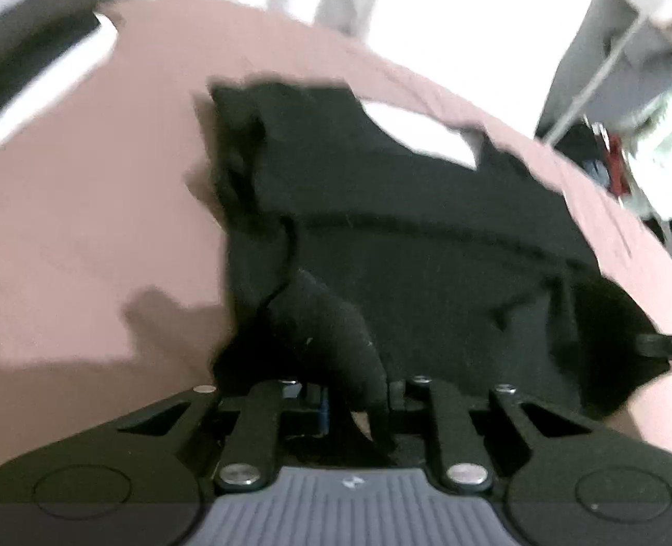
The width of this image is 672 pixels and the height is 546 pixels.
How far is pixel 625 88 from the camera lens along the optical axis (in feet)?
2.43

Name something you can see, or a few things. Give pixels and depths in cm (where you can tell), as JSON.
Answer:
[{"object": "black garment", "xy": [423, 241]}, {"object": "white neck label", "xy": [423, 133], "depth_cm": 42.7}]

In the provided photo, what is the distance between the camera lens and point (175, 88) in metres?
0.33

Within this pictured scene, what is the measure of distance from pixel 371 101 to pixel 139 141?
0.897ft

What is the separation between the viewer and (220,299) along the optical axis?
0.772ft

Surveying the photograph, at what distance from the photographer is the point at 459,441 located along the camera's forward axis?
0.230 ft

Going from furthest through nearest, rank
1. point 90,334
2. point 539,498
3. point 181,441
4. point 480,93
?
point 480,93 > point 90,334 > point 181,441 > point 539,498

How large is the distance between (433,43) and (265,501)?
31.81 inches

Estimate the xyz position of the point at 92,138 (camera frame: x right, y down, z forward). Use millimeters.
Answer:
(-205, -116, 266)

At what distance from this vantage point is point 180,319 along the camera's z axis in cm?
21.8

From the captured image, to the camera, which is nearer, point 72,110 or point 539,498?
point 539,498

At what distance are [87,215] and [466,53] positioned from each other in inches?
29.32

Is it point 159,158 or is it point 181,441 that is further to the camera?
point 159,158

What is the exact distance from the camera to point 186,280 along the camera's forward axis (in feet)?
0.77

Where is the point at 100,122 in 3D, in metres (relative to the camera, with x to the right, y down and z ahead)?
(-0.208, -0.135, 0.277)

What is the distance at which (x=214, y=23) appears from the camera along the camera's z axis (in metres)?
0.44

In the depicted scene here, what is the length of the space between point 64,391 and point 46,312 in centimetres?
5.2

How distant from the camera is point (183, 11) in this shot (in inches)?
17.15
